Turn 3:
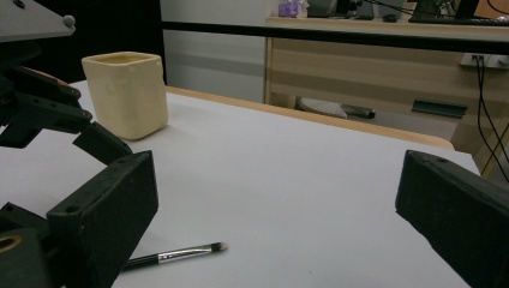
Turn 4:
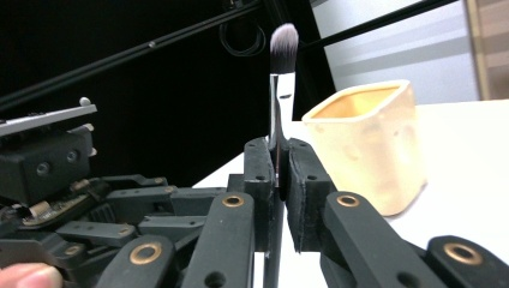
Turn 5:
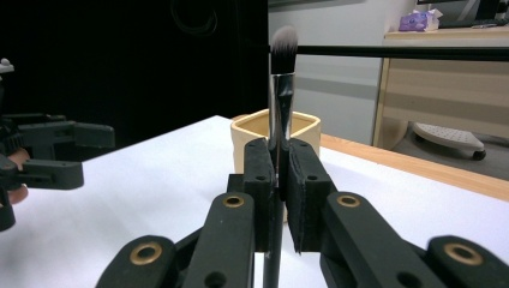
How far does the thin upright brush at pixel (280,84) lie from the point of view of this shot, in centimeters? approximately 9 centimetres
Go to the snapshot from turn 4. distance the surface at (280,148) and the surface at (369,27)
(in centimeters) approximately 123 centimetres
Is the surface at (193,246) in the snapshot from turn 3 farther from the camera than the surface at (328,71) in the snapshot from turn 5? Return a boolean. false
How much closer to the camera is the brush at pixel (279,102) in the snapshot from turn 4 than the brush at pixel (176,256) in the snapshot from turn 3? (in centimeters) 11 centimetres
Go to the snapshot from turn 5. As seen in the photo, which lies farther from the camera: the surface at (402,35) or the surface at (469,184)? the surface at (402,35)
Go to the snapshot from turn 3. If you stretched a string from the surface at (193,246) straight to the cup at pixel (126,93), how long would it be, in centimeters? approximately 22 centimetres
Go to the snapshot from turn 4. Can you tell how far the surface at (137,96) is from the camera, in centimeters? approximately 128 centimetres
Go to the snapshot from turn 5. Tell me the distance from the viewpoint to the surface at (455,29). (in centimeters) approximately 116 centimetres
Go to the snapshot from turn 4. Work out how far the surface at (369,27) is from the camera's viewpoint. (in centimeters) approximately 111 centimetres
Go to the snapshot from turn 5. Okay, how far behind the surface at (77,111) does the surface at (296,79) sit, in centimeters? approximately 46 centimetres
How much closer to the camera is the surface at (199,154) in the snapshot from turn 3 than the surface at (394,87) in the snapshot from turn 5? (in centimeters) 96 centimetres
